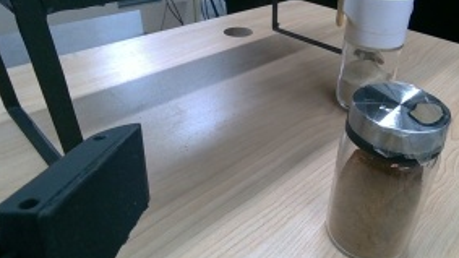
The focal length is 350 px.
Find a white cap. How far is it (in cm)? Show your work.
Position in the image: (375, 4)
Opposite edges: (337, 12), (410, 18)
Span in pixels = sqrt((410 - 337)**2 + (18 - 12)**2) = 73 px
Physical span ~ 8.4 cm
Depth = focal length * physical span / span in pixels = 350 * 8.4 / 73 = 40.3 cm
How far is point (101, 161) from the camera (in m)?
0.073
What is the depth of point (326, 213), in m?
0.326
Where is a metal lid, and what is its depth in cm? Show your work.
Position in the image: (399, 117)
Opposite edges: (351, 108), (447, 132)
Span in pixels = sqrt((447 - 351)**2 + (132 - 108)**2) = 99 px
Physical span ~ 6.0 cm
Depth = focal length * physical span / span in pixels = 350 * 6.0 / 99 = 21.2 cm
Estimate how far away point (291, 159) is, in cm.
39.2
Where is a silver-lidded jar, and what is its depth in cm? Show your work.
Position in the image: (391, 143)
Opposite edges: (338, 159), (429, 184)
Span in pixels = sqrt((429 - 338)**2 + (184 - 159)**2) = 94 px
Physical span ~ 6.3 cm
Depth = focal length * physical span / span in pixels = 350 * 6.3 / 94 = 23.5 cm
